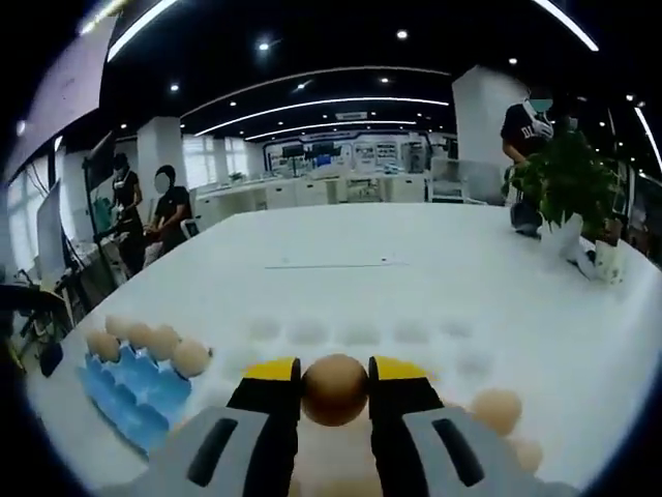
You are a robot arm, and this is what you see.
**Question:** How much distance separates the camera from the white table located at (x=414, y=258), in millimeters? Number only.
**Answer:** 421

**Question:** Camera-to-white tray located at (x=362, y=338) range, in millimeters? Number only.
**Answer:** 217

**Question:** Checking: how far is the surface at (x=238, y=358) from my camera right now, in millimeters? Number only.
**Answer:** 184

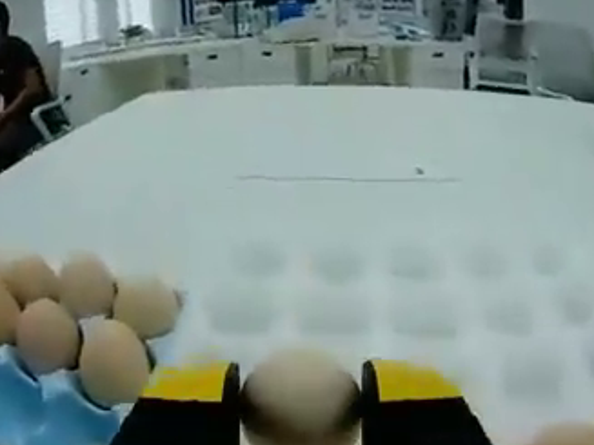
**Question:** How much distance separates the camera from the white tray located at (x=440, y=298), in millimeters? Number only.
**Answer:** 234

**Question:** Camera-to-surface at (x=278, y=57) range, in millimeters? Number only.
**Answer:** 2465

**Question:** Checking: how far is the surface at (x=106, y=9) from my camera right now, in millimeters? Number only.
**Answer:** 5137

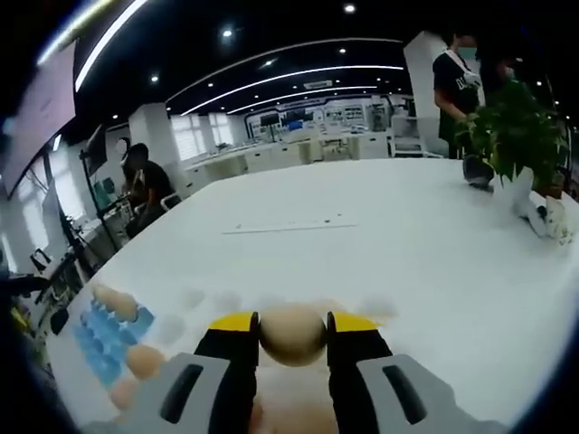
**Question:** How much distance separates the camera from the surface at (x=352, y=311), in millimeters? Number only.
**Answer:** 187

**Question:** Camera-to-surface at (x=296, y=334) range, in millimeters? Number only.
**Answer:** 88

**Question:** Checking: how far is the surface at (x=239, y=108) from my camera right now, in millimeters? Number only.
**Answer:** 5330

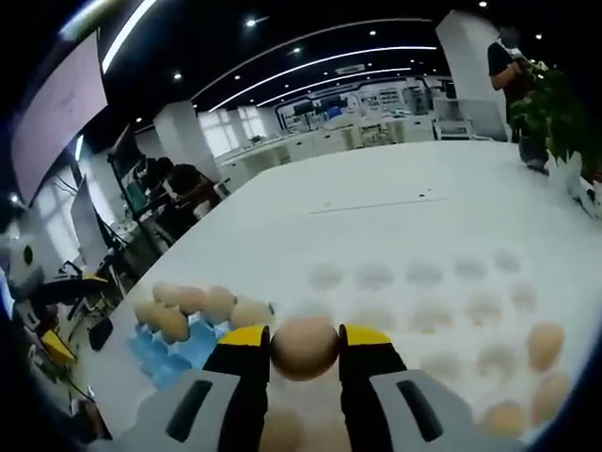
**Question:** How much distance separates the camera from the white tray located at (x=442, y=292), in millimeters? Number only.
**Answer:** 146

**Question:** Camera-to-brown egg located at (x=304, y=347) range, in millimeters? Number only.
**Answer:** 90

**Question:** Checking: how far is the blue egg tray located at (x=178, y=347) from my camera right now, in millimeters? Number only.
**Answer:** 157

